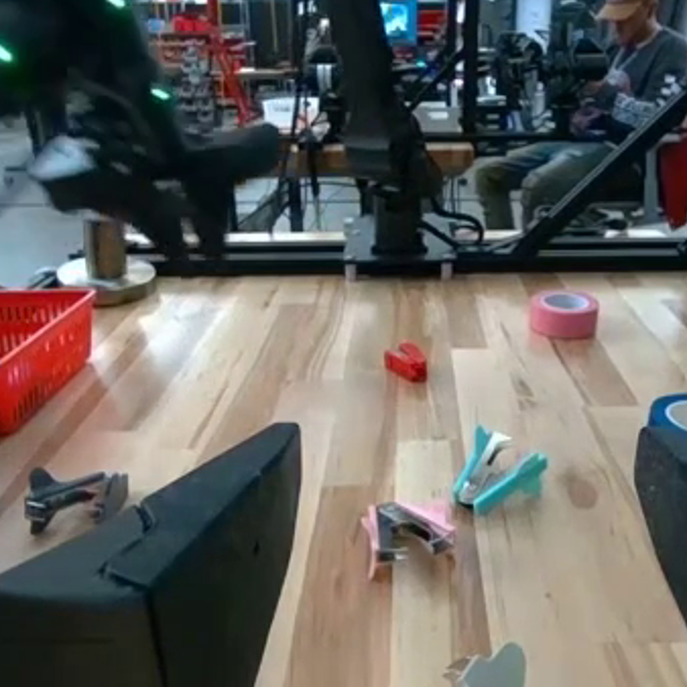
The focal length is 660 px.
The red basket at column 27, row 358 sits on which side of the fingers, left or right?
left

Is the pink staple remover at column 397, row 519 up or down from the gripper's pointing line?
down

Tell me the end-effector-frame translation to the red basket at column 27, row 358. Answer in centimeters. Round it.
left 28, then down 10, then forward 33

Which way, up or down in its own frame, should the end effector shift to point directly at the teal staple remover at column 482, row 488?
down

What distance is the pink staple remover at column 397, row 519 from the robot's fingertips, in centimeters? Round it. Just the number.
25

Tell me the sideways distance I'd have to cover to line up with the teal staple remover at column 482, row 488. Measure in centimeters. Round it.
right 3

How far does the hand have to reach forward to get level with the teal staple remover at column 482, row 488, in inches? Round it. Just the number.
9

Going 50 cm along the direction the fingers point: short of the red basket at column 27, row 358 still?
No

